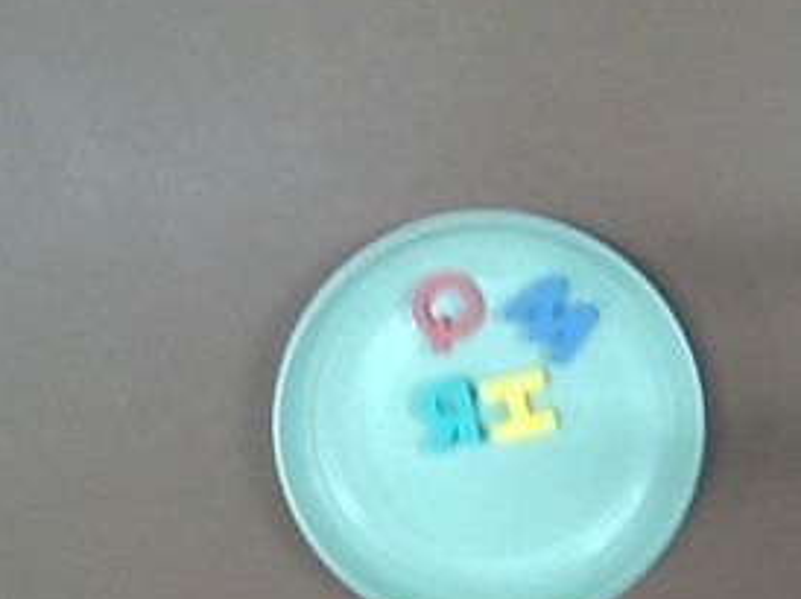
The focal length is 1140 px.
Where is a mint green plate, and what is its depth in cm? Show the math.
Position in the image: (477, 527)
Edges: (276, 423), (703, 423)
Size in pixels = 703 - 276 = 427 px
Real size ~ 19.9 cm
Depth = focal length * real size / size in pixels = 1140 * 19.9 / 427 = 53.1 cm
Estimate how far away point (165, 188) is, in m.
0.525
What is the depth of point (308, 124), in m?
0.525
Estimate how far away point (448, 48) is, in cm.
52.4
